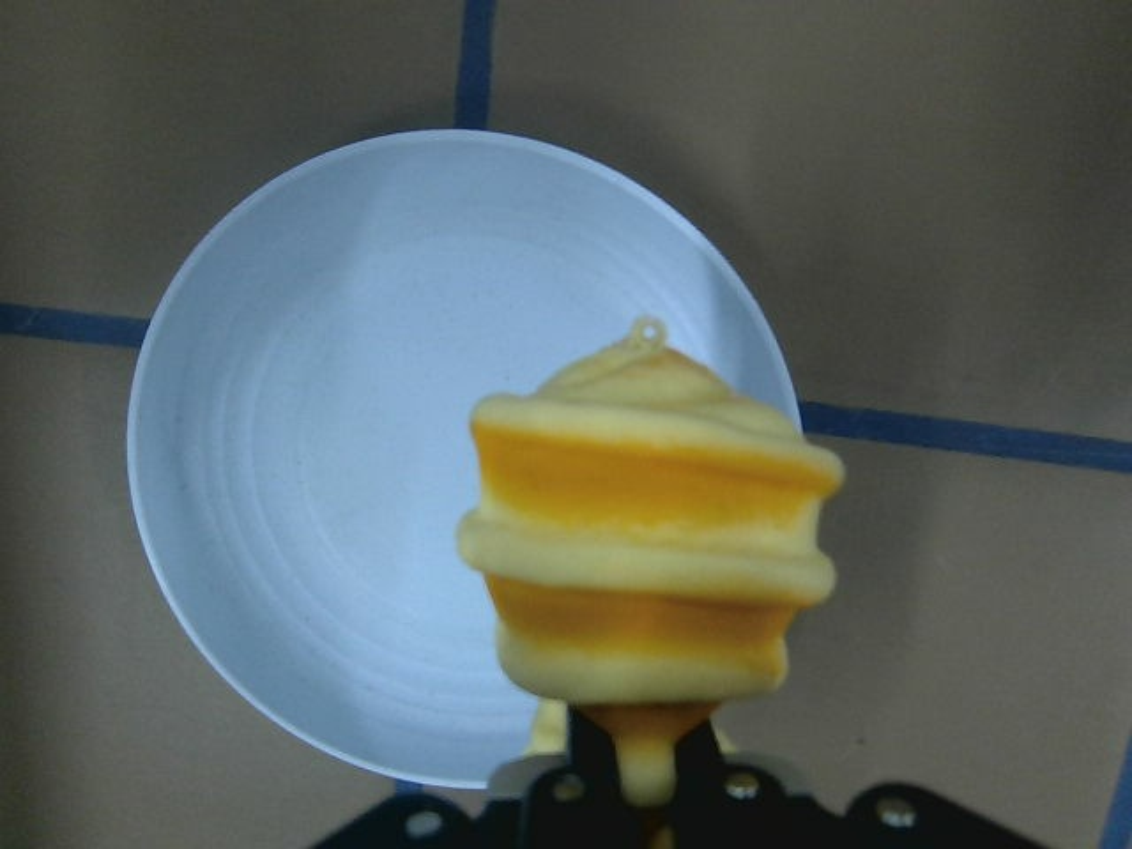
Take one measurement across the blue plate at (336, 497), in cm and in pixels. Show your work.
Actual size ≈ 19.4 cm
Edge pixels: (214, 669), (631, 180)
Size in pixels = sqrt((631 - 214)^2 + (669 - 180)^2) = 643 px
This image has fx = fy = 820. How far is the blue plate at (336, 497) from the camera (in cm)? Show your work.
Distance = focal length * actual size / size in pixels = 820 * 19.4 / 643 = 24.7 cm
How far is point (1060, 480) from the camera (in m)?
0.257
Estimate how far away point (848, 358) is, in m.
0.254
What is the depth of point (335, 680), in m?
0.272
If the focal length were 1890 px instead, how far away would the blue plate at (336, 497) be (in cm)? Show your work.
Distance = focal length * actual size / size in pixels = 1890 * 19.4 / 643 = 57.0 cm
